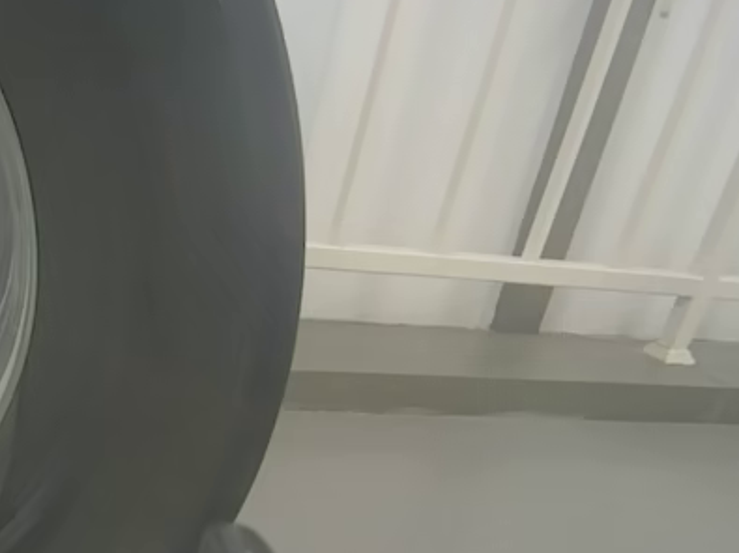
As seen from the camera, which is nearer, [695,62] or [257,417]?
[257,417]

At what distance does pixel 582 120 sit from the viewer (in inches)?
63.64

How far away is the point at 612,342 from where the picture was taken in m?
1.807

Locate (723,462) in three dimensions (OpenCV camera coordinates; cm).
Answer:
(49.2, 27.8, 153.7)

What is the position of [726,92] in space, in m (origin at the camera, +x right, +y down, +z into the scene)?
(0.518, -0.272, 1.688)

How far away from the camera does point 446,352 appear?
1.601m

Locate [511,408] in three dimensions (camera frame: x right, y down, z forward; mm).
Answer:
(212, 211, 1570)

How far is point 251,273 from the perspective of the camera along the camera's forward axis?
286mm

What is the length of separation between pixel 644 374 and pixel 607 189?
0.990 feet

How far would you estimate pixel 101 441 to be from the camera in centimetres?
31.2

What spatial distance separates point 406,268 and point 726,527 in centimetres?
57.7

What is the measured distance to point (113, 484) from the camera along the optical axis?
31.4 cm

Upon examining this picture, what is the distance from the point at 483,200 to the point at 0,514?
137.9 centimetres

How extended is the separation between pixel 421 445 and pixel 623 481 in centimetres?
27.0

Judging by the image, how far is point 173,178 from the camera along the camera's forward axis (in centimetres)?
28.1

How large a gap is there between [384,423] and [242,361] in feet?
3.721

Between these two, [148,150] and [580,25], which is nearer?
[148,150]

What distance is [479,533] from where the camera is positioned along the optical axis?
1160mm

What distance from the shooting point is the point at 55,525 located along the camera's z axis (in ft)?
1.053

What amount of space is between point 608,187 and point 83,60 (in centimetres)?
148.4

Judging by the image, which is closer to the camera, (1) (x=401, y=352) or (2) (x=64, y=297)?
(2) (x=64, y=297)
